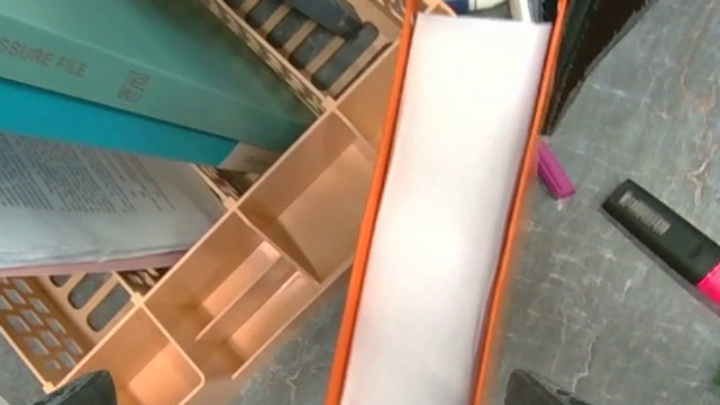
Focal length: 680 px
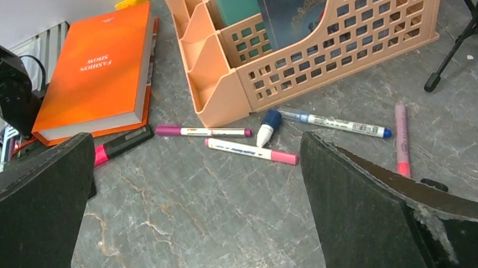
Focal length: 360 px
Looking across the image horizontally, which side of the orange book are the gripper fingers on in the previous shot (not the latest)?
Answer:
Left
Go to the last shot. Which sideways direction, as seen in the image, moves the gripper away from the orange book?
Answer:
Right
